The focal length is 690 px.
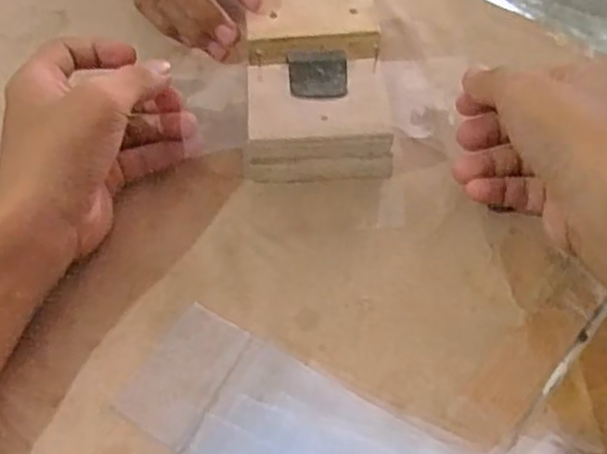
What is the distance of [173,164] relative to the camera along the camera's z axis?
0.391 metres

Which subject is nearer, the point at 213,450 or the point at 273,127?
the point at 213,450

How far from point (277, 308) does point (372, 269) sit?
5.2 cm

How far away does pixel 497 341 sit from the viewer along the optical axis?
0.319m

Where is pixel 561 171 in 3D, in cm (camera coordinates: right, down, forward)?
(11.2, -2.4, 29.6)

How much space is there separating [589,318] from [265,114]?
0.639 ft

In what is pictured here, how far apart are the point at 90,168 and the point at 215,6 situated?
15.4cm

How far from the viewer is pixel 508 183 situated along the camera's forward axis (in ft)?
1.181

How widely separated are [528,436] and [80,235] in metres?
0.227

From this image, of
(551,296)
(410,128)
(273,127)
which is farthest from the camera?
(410,128)

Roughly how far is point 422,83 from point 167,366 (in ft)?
0.775

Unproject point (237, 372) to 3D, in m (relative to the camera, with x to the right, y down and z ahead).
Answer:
(-0.031, 0.068, 0.319)

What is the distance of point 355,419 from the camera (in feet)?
0.973

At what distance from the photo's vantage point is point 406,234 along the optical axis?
1.184 ft

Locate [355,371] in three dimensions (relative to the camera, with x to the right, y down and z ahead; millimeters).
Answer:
(24, 66, 314)

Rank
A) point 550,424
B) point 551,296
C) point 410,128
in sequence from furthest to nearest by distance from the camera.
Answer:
point 410,128, point 551,296, point 550,424

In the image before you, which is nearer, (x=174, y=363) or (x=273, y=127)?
(x=174, y=363)

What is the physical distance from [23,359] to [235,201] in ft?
0.438

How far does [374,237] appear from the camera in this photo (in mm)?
361

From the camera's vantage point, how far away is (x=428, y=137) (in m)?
0.407

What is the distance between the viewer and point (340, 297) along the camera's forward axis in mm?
339

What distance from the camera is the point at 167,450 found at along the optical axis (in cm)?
29.7

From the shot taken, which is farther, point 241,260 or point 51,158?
point 241,260
